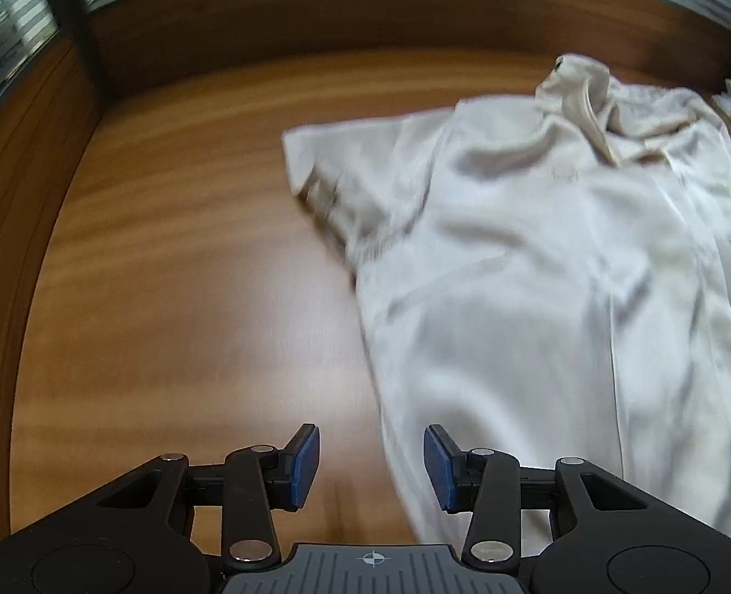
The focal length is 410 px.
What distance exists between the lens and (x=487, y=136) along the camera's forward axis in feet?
1.004

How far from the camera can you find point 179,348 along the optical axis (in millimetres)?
250

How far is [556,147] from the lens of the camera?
0.991ft

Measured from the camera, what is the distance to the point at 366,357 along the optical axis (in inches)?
9.61

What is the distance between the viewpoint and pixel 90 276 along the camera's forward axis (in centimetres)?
28.5

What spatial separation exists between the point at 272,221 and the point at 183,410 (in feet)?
0.487

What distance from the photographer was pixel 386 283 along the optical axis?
24.9 cm

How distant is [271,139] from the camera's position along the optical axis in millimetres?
348

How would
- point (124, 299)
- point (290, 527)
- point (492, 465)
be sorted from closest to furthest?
point (492, 465)
point (290, 527)
point (124, 299)

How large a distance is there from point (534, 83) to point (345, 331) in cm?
36.2

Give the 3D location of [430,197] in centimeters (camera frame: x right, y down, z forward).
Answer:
(4.4, -6.9, 27.7)

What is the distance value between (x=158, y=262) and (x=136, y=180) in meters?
0.114

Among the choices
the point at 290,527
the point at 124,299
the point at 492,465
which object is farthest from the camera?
the point at 124,299

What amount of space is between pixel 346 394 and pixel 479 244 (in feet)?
0.405

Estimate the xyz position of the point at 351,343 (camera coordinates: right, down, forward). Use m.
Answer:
(-0.008, 0.028, 0.249)

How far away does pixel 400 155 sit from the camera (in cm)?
31.5

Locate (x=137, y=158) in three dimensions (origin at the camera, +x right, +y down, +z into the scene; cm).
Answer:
(-22.9, -14.4, 35.1)

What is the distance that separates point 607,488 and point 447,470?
42 mm

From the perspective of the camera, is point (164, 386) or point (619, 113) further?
point (619, 113)

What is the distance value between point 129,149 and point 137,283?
18.4 centimetres

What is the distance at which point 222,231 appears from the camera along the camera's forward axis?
29.5cm

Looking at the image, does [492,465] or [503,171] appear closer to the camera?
[492,465]
